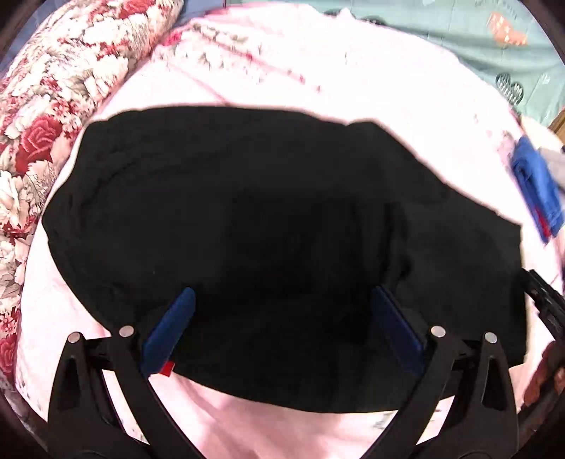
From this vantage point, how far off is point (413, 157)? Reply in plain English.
Seen from the camera, point (413, 157) lies at a depth of 17.0 cm.
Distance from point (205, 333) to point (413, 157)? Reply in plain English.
The estimated distance from point (205, 333) to point (413, 157) is 22.0 cm.
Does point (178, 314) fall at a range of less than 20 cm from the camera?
Yes.
